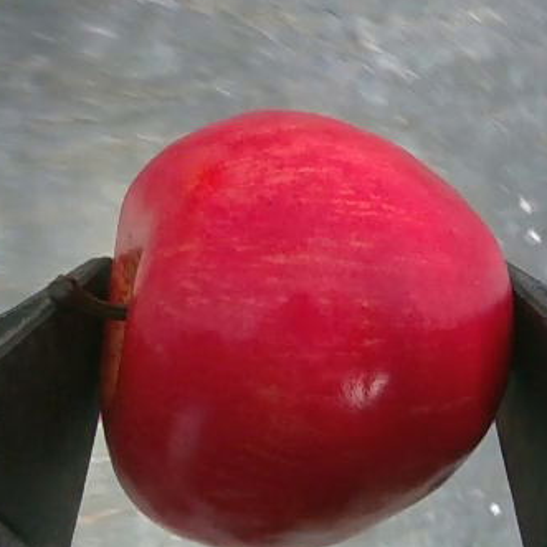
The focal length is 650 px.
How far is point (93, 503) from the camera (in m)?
0.303
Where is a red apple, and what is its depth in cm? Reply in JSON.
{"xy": [313, 342], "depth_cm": 9.4}
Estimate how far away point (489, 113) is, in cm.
39.3
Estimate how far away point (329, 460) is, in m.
0.093
